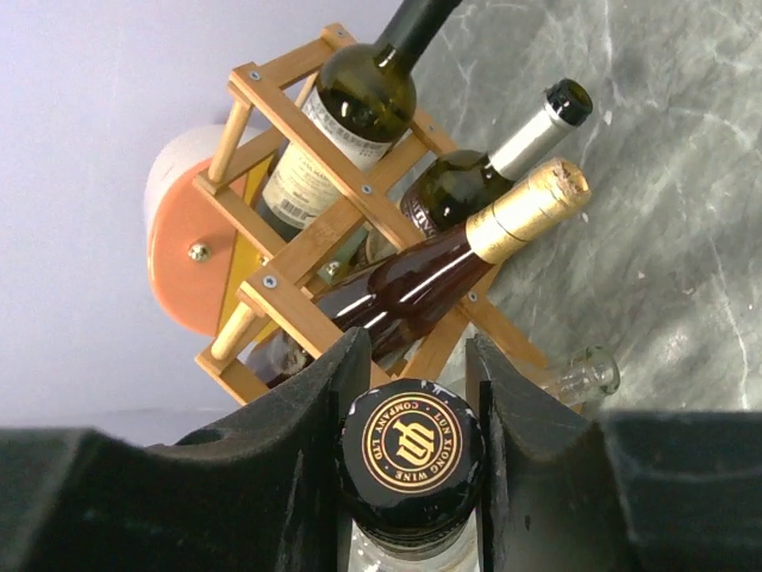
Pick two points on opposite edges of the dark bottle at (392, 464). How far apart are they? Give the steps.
True size ≈ 2.8 cm
Opposite edges: (336, 450), (480, 486)
Size in the image = √((480 - 336)² + (486 - 450)²) = 148 px
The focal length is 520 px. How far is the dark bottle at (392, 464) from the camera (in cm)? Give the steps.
Depth = focal length × true size / size in the image = 520 × 2.8 / 148 = 9.8 cm
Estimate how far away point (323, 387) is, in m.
0.100
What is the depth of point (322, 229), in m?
0.326
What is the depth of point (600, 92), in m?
0.390
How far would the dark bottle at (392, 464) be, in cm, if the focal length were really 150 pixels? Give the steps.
Depth = focal length × true size / size in the image = 150 × 2.8 / 148 = 2.8 cm
